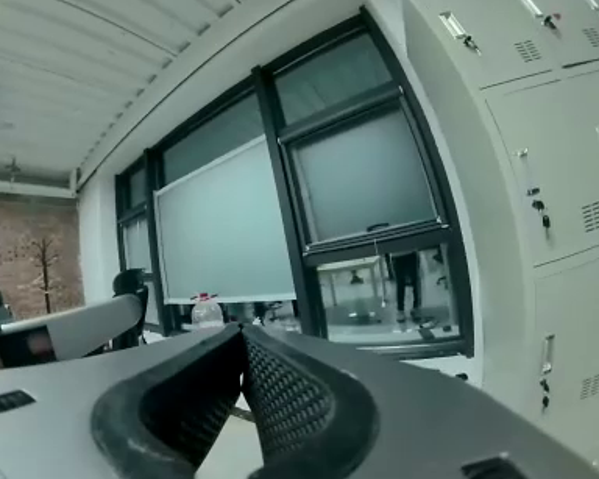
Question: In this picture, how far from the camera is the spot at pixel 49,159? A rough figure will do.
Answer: about 2.0 metres

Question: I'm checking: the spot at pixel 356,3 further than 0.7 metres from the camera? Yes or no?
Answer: yes

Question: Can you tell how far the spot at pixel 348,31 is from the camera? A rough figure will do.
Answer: about 1.4 metres

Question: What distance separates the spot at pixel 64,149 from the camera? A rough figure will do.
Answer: about 1.9 metres

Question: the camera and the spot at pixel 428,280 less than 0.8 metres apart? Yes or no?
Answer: no

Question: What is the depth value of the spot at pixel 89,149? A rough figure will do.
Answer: about 2.2 metres

